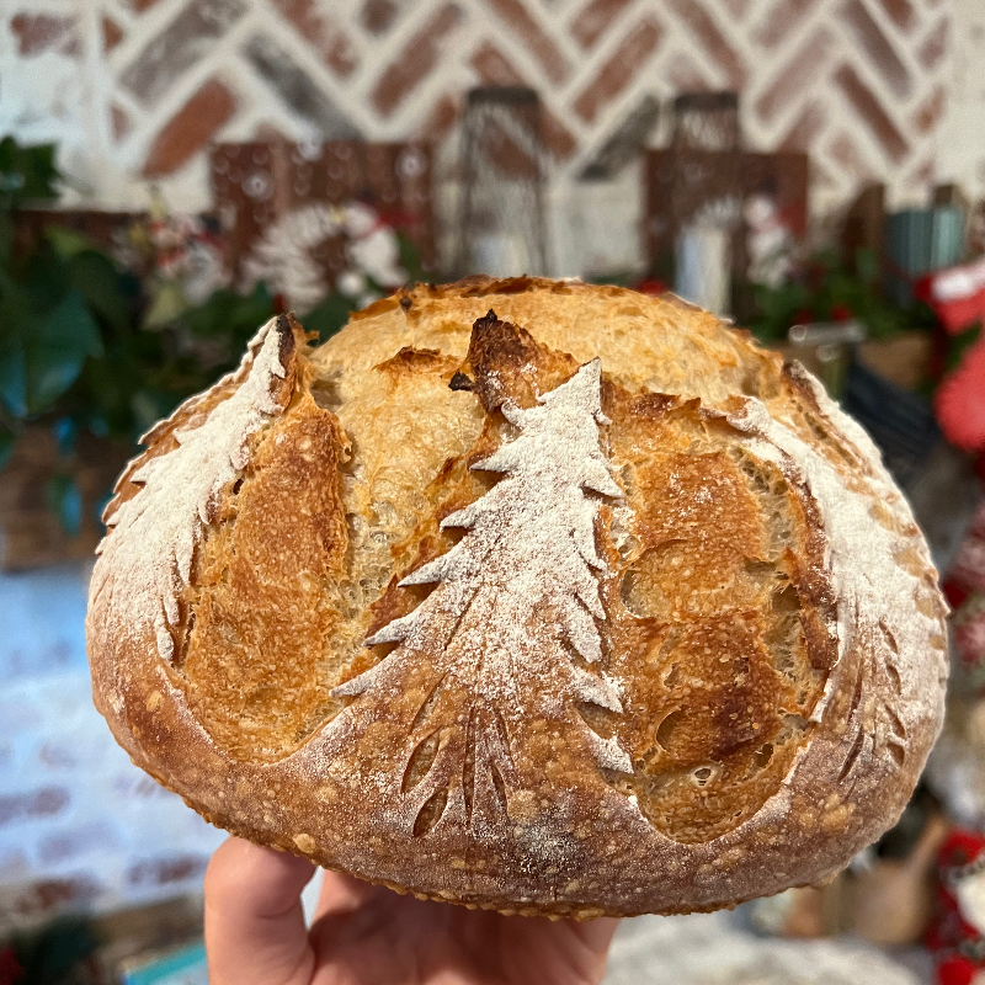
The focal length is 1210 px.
The depth at the round sourdough loaf is 29.5 cm.
The point at <298, 699> and the round sourdough loaf at <525, 605> sit about 6.3 cm from each other.
In this image, the depth of the point at <698, 677> is roughly 29.9 cm.
The image puts the point at <293, 408> at a depth of 32.2 cm.
The estimated depth of the point at <763, 486> from the camera is 31.7 cm.
The distance of the point at <293, 408> from the point at <698, 677> is about 12.6 cm.
